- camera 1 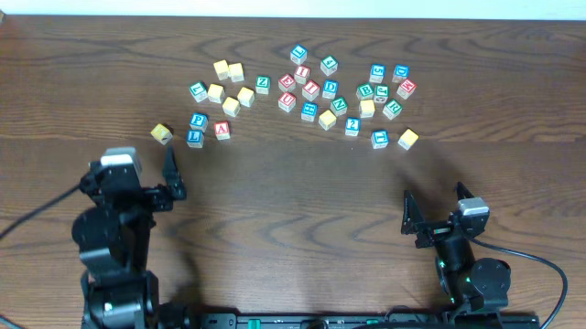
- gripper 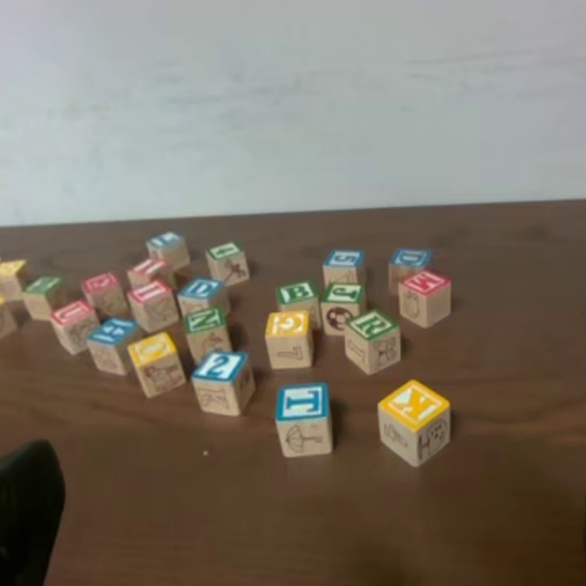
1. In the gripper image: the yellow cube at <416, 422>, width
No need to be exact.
I'd put it at 2 in.
